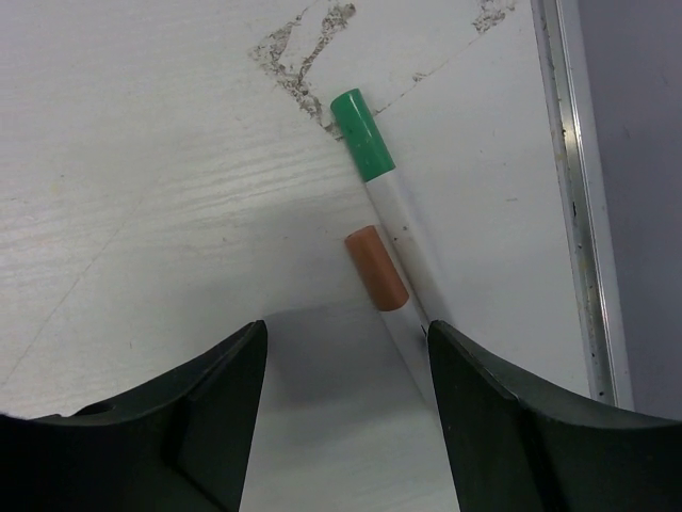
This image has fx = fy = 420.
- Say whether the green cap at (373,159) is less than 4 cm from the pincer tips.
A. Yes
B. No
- B.
